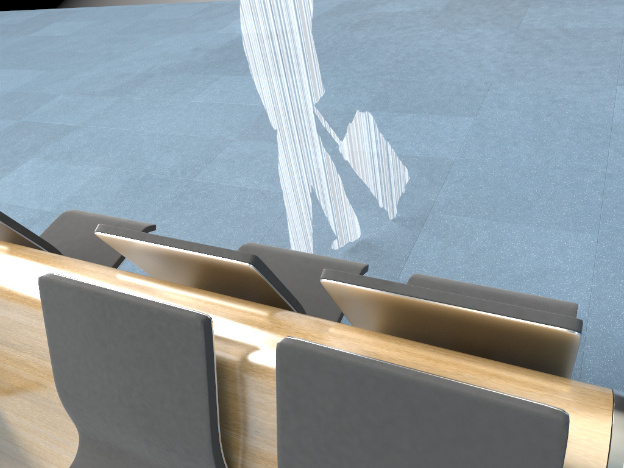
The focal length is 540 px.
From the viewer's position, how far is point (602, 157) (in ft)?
9.05

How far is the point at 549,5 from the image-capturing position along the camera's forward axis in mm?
4560

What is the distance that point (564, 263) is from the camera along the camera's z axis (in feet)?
7.32

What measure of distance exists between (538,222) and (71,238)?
2052mm

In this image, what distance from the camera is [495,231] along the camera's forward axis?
2461mm

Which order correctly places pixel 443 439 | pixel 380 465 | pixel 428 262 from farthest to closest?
1. pixel 428 262
2. pixel 380 465
3. pixel 443 439

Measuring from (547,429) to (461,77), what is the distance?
11.0 ft

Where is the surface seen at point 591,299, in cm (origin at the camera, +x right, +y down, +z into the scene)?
(107, 25, 206)

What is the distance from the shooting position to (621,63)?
11.6 feet

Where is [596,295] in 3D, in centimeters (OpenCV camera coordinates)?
(109, 24, 207)

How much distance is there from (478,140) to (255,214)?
52.7 inches

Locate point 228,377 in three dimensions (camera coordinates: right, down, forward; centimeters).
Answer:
(-18, 31, 116)

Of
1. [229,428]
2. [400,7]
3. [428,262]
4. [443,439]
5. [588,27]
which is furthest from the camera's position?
[400,7]

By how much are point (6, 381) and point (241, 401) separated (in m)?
0.89

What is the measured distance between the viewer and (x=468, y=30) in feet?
14.5

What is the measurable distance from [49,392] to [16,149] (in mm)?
3187

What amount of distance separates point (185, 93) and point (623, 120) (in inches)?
124

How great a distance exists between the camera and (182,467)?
1.26 meters

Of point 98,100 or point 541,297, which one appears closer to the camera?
point 541,297

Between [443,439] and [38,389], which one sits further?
[38,389]

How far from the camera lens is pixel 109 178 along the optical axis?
349cm

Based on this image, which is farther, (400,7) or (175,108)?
(400,7)

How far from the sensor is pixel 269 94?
1.94m
